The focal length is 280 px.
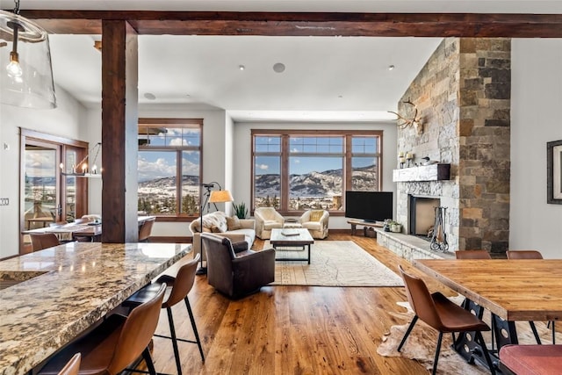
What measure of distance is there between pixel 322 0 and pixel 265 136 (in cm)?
618

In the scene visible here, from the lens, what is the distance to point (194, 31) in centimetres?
268

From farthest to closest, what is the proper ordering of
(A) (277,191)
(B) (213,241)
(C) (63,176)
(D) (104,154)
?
(A) (277,191), (C) (63,176), (B) (213,241), (D) (104,154)

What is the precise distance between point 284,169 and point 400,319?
234 inches

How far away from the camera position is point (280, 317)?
305cm

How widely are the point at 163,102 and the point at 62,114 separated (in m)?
2.13

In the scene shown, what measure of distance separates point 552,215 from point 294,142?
6.04 meters

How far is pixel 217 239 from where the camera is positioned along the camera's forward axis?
3605 mm

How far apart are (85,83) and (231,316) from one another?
5948 millimetres

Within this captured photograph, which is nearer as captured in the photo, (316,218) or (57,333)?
(57,333)

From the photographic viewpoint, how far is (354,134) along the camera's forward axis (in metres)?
8.32

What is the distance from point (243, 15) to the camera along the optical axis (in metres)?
2.51

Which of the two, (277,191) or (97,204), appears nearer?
(97,204)

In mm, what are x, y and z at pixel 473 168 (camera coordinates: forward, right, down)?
(4391, 3040, -305)

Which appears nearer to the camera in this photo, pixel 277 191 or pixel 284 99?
pixel 284 99

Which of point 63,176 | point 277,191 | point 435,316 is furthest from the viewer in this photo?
point 277,191

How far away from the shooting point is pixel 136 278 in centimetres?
148

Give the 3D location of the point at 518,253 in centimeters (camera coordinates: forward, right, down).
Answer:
(275, 234, 65)

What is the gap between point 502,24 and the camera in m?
2.52

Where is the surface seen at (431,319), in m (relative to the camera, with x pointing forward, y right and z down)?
(1.95, 1.06, 0.92)

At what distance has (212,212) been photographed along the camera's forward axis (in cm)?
671

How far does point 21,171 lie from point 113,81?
14.4 feet

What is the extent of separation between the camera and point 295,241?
4.90 m
